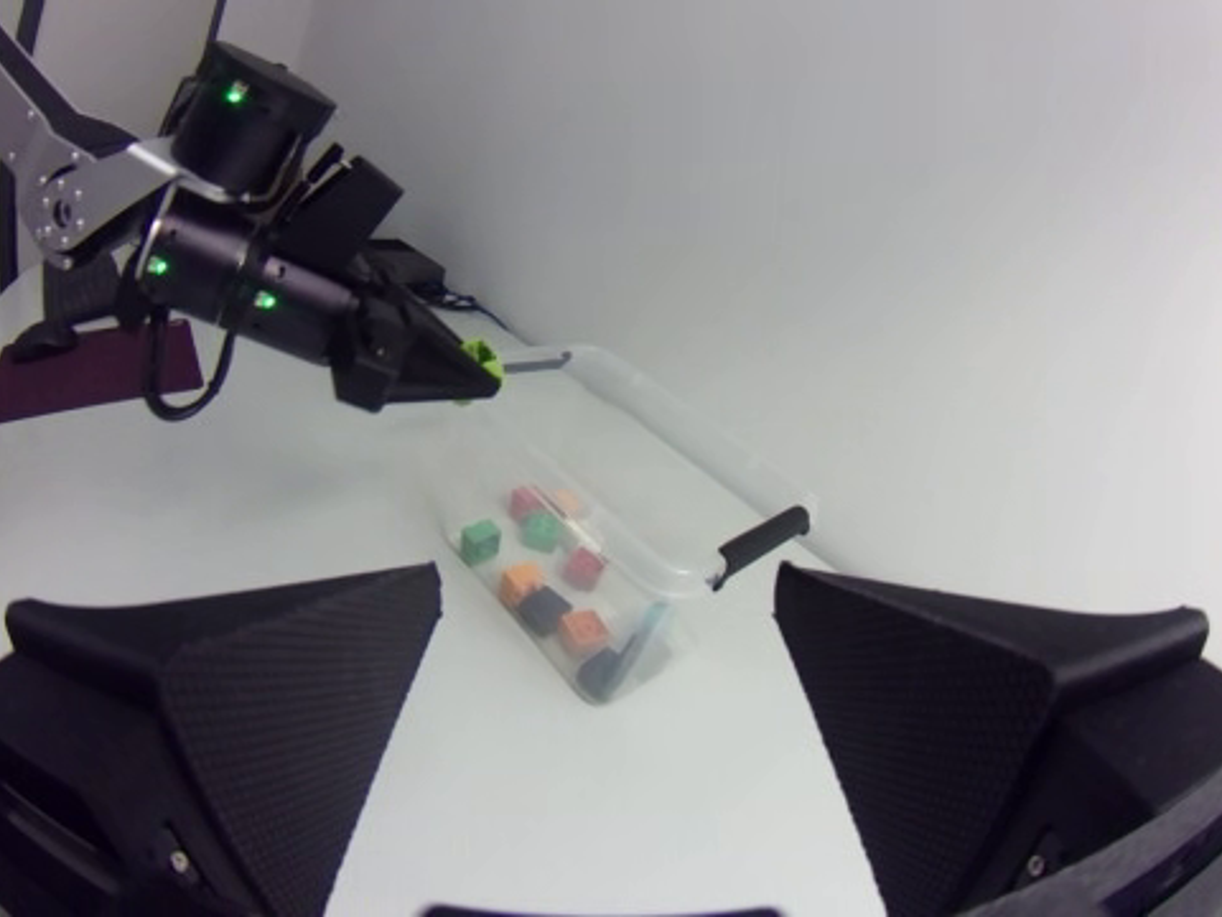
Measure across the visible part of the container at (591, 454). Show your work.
Real size ≈ 23.3 cm
Edge pixels: (499, 601), (688, 408)
Size in pixels = √((688 - 499)² + (601 - 408)²) = 270 px
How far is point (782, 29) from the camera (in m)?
0.59
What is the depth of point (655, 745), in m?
0.39
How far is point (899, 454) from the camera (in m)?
0.60
